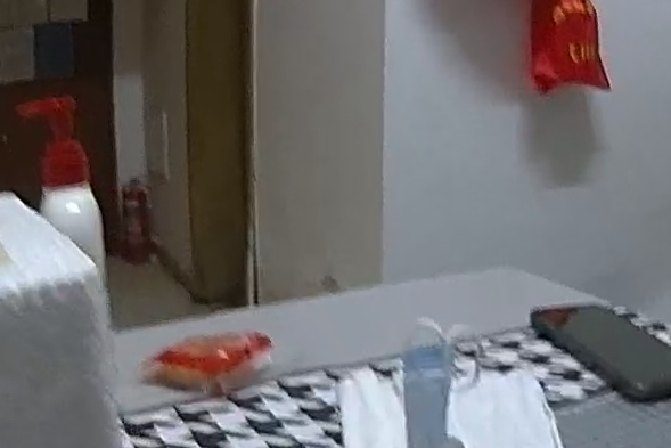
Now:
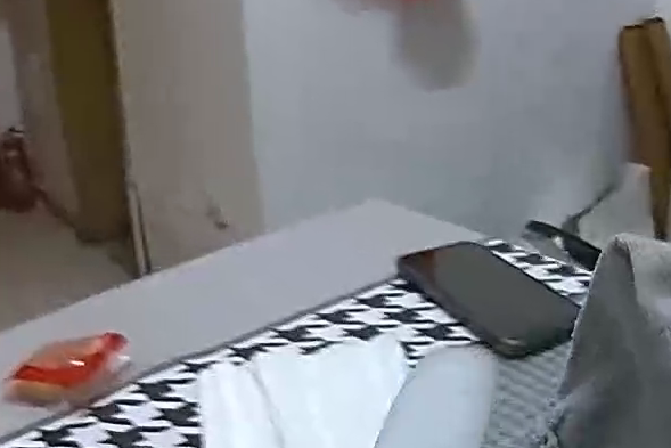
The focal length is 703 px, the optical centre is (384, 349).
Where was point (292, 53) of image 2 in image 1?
[426, 133]
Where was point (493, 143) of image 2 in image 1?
[609, 246]
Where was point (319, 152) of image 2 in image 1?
[442, 234]
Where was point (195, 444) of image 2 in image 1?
[334, 437]
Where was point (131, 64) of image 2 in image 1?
[265, 129]
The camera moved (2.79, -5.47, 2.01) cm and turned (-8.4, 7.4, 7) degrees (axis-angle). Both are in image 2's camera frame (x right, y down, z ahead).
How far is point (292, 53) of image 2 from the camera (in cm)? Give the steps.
In image 1: (426, 133)
Lens distortion: too large to triangulate
Estimated depth ≈ 137.4 cm
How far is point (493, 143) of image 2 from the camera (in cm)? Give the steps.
In image 1: (609, 246)
Lens distortion: too large to triangulate
Estimated depth ≈ 185.5 cm
